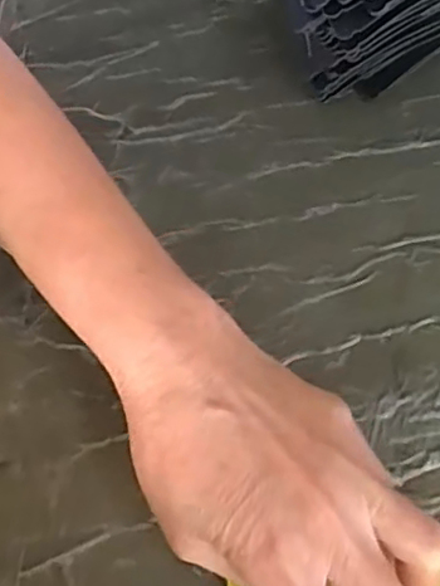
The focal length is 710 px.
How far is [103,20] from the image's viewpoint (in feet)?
1.475

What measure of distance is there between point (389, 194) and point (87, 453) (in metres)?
0.198

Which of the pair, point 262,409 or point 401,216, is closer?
point 262,409

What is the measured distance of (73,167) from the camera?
0.946 ft

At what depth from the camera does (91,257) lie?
276mm

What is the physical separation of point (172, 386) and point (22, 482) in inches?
4.27

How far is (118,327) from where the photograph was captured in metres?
0.274

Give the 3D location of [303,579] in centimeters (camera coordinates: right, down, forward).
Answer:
(2.8, 9.1, 26.2)

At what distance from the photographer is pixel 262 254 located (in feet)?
1.229

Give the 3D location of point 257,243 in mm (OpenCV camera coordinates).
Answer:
(19, -27, 377)

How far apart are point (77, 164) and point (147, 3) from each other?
20.8 cm

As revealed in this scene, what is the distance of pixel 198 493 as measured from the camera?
26.8 centimetres

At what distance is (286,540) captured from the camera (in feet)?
0.861

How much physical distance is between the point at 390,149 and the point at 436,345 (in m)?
0.113

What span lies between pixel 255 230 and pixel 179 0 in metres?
0.180

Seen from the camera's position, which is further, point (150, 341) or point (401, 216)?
point (401, 216)

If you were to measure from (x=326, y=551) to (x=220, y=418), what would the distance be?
55 mm

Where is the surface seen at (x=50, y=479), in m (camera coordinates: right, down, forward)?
(-0.074, 0.078, 0.339)

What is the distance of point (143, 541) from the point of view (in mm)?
327

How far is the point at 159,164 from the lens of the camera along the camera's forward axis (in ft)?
1.322
